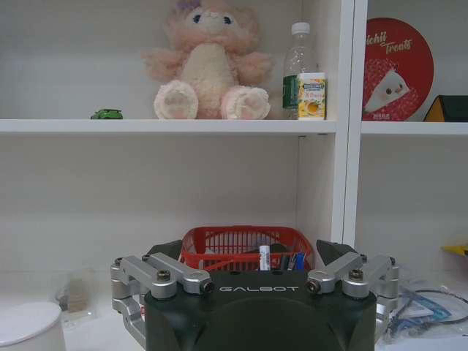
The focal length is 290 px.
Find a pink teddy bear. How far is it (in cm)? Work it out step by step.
Pixel: (212, 69)
Edge pixels: (144, 59), (270, 60)
Apparent size = √((270 − 144)² + (60 − 59)²) = 126 px
Physical size ≈ 24.0 cm
Distance = focal length × physical size ÷ apparent size = 290 × 24.0 ÷ 126 = 55.2 cm
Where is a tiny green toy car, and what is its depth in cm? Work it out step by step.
Pixel: (106, 113)
Edge pixels: (94, 114), (121, 114)
Apparent size = 121 − 94 = 27 px
Physical size ≈ 4.7 cm
Distance = focal length × physical size ÷ apparent size = 290 × 4.7 ÷ 27 = 50.5 cm
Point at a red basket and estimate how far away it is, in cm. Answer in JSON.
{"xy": [210, 248], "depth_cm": 68.2}
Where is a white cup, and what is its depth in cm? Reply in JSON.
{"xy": [30, 325], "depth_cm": 34.3}
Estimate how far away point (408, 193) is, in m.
0.695
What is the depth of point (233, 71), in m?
0.555
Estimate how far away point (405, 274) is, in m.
0.646
